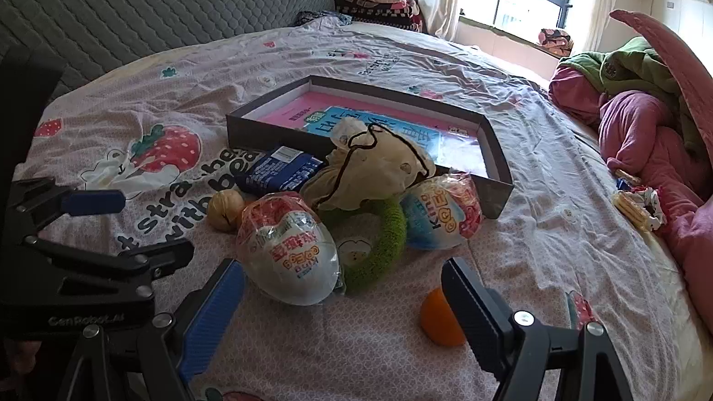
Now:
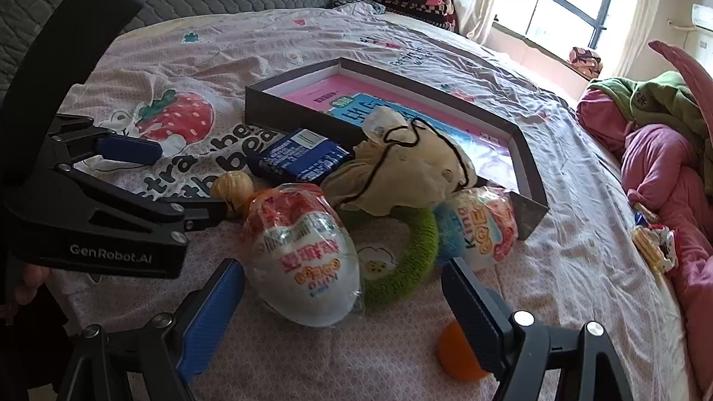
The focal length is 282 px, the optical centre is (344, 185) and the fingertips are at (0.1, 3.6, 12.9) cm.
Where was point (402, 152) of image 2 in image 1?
[363, 154]
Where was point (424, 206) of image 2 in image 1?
[389, 197]
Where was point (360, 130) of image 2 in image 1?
[330, 140]
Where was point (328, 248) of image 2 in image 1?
[308, 238]
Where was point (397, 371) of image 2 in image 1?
[384, 340]
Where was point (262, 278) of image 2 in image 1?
[258, 271]
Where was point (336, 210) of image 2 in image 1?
[314, 209]
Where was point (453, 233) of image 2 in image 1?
[419, 217]
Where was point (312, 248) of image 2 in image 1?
[294, 238]
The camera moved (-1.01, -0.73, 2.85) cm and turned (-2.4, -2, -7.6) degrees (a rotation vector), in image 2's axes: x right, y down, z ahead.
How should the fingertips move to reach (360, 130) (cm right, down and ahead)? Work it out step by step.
Same point in image 1: (330, 140)
Lens distortion: too large to triangulate
Estimated depth: about 22.2 cm
Right of the camera = (x - centre x) * depth / focal length = (360 - 344) * 22.2 / 282 = 1.3 cm
Down from the camera = (y - centre y) * depth / focal length = (130 - 185) * 22.2 / 282 = -4.3 cm
From the fingertips = (right, down, depth) - fingertips = (1.3, -4.3, 22.2) - (0.1, 3.6, 12.9) = (1.2, -7.9, 9.3) cm
Between the fingers? no
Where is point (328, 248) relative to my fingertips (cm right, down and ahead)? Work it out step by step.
Same point in image 1: (308, 238)
Lens distortion: small
Corrected for the turn = (308, 238) rotated by (2.4, 2, 7.6) degrees = (312, 221)
Parallax in y = 221 - 248 = -27 px
Pixels from centre = 221 - 185 = 36 px
Depth = (focal length * move down - pixels from centre * move ahead) / parallax = (282 * (-0.73) - 36 * 2.85) / (-27) = (-205.86 - 102.6) / (-27) = -308.46 / (-27) = 11.4 cm
Right of the camera = (x - centre x) * depth / focal length = (328 - 344) * 11.4 / 282 = -0.6 cm
Down from the camera = (y - centre y) * depth / focal length = (248 - 185) * 11.4 / 282 = 2.5 cm
From the fingertips = (right, down, depth) - fingertips = (-0.6, 2.5, 11.4) - (0.1, 3.6, 12.9) = (-0.7, -1.1, -1.5) cm
Between the fingers? maybe
